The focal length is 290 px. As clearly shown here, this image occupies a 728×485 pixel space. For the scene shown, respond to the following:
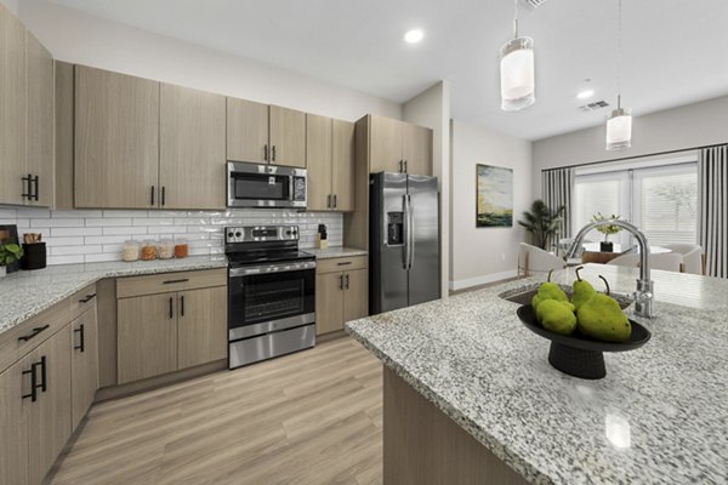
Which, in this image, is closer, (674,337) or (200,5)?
(674,337)

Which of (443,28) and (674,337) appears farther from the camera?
(443,28)

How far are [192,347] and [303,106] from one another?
2.77 metres

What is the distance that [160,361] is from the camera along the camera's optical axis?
2.14 meters

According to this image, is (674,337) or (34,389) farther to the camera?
(34,389)

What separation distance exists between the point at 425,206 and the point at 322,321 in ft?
5.66

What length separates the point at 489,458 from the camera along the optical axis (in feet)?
2.19

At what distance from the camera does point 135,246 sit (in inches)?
96.7

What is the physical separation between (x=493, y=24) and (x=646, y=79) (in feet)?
8.14

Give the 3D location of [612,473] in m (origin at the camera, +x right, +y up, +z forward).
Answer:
(0.37, -0.34, 0.43)

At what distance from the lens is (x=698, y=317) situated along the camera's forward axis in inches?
43.5

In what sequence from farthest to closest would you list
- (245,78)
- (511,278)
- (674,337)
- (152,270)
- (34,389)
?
1. (511,278)
2. (245,78)
3. (152,270)
4. (34,389)
5. (674,337)

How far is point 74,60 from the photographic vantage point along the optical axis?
2.36 metres

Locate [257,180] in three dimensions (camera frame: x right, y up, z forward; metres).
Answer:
(-1.02, 0.60, 2.78)

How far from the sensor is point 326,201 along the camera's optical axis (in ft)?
10.5

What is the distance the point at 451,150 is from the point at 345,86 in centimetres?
223

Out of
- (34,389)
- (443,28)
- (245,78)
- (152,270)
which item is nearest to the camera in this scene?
(34,389)

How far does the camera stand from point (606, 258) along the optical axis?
3.64 meters

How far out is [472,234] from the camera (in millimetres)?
5336

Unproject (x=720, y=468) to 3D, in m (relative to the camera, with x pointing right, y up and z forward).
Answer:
(0.53, -0.34, 0.43)

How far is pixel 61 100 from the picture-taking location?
2.06 m

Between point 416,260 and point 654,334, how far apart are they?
2383 millimetres

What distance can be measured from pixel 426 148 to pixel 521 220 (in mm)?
3666
